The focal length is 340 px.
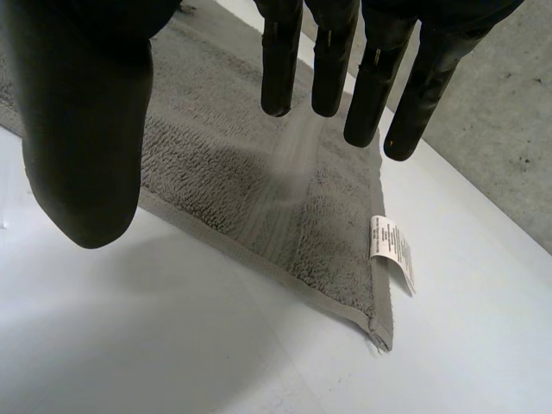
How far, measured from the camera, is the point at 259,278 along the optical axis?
157 mm

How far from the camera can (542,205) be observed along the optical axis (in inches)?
20.16

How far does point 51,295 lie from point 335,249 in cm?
14.3

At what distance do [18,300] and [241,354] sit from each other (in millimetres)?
77

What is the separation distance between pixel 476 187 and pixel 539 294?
0.253 meters

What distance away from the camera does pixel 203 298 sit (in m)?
0.136

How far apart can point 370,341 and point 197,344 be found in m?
0.088

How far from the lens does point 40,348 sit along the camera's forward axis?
10.0 centimetres

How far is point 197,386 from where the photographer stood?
11.4 centimetres

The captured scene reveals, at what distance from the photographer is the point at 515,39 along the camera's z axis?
1.674ft

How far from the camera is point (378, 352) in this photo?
16.4cm

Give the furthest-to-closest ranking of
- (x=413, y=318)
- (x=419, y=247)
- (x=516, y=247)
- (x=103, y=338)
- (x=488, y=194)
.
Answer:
1. (x=488, y=194)
2. (x=516, y=247)
3. (x=419, y=247)
4. (x=413, y=318)
5. (x=103, y=338)

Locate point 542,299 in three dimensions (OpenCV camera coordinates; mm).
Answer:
(277, 98, 345)

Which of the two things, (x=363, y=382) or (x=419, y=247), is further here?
(x=419, y=247)

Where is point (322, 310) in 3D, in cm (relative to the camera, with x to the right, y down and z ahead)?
(2.3, 5.1, 16.2)

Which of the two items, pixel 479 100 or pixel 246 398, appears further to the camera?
pixel 479 100

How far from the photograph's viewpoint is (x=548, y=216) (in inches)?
20.02

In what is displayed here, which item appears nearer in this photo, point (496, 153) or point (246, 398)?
point (246, 398)

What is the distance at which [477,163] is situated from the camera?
56.3 cm

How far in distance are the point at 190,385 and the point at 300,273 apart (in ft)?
0.250

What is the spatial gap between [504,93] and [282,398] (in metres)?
0.593

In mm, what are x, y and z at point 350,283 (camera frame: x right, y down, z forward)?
(43, 44, 188)

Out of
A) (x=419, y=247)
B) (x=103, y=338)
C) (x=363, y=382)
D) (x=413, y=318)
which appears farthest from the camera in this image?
(x=419, y=247)
